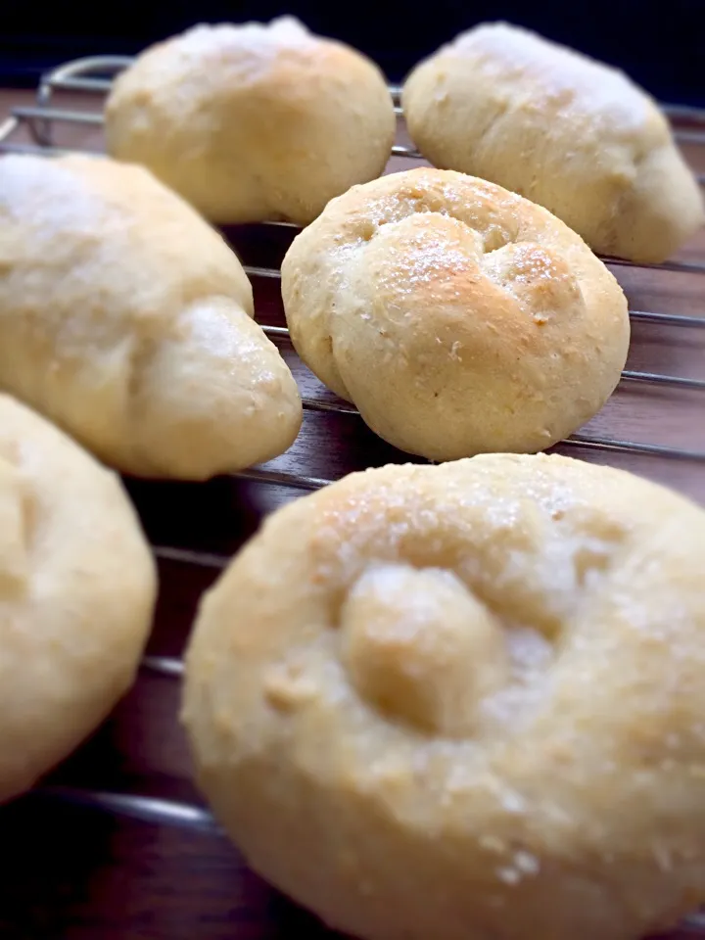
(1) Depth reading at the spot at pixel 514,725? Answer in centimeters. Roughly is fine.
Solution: 22 centimeters
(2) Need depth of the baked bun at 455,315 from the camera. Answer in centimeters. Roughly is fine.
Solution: 28 centimeters
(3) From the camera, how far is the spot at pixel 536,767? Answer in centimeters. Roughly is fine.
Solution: 22 centimeters
